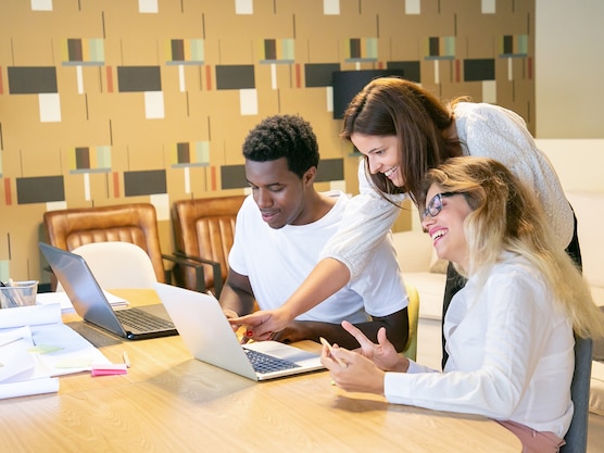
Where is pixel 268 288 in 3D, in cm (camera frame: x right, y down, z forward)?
(-10, 19, 275)

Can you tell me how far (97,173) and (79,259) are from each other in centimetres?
274

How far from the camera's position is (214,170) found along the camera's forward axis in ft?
17.2

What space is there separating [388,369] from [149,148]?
342cm

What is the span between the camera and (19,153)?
188 inches

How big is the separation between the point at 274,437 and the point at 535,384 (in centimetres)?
53

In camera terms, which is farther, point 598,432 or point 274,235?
point 598,432

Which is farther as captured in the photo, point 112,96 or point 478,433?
point 112,96

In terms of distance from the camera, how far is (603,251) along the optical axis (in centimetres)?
420

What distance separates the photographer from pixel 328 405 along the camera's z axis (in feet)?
5.62

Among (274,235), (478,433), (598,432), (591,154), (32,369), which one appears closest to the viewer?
(478,433)

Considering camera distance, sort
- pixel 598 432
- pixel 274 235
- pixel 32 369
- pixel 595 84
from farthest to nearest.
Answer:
pixel 595 84, pixel 598 432, pixel 274 235, pixel 32 369

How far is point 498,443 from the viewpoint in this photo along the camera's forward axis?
1484 mm

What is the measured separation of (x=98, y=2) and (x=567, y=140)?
2.68m

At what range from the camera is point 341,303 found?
2.57 m

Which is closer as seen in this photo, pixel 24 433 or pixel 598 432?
pixel 24 433

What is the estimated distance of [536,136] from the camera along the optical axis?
20.1 feet

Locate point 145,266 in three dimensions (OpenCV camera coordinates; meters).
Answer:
(-0.63, 0.16, 3.60)

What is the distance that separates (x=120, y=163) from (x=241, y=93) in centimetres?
83

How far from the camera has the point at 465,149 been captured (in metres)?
2.13

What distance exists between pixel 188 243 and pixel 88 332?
260 centimetres

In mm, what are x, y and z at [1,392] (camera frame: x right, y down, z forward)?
(-616, 341, 1833)

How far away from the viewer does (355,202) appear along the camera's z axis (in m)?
2.47
